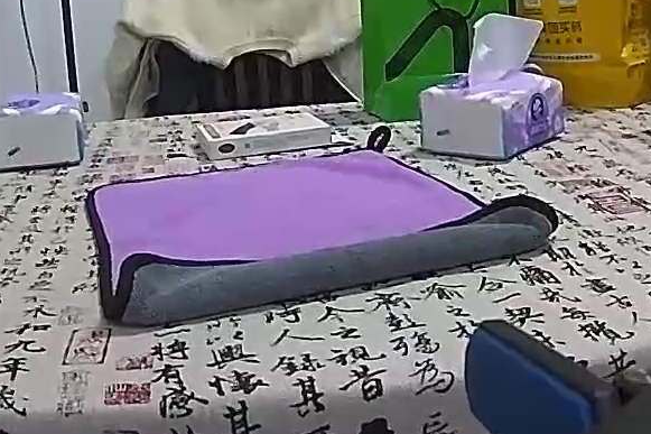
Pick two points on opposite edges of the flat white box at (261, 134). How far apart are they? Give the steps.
Actual span ≈ 14.5 cm
Opposite edges: (195, 142), (330, 126)
Apparent span = √((330 - 195)² + (142 - 126)²) = 136 px
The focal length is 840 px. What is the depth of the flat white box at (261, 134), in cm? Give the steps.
Distance = focal length × actual span / apparent span = 840 × 14.5 / 136 = 89.6 cm
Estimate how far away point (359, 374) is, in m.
0.38
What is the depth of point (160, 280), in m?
0.48
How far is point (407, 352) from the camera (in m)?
0.40
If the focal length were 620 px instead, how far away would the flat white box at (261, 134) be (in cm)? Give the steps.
Distance = focal length × actual span / apparent span = 620 × 14.5 / 136 = 66.1 cm
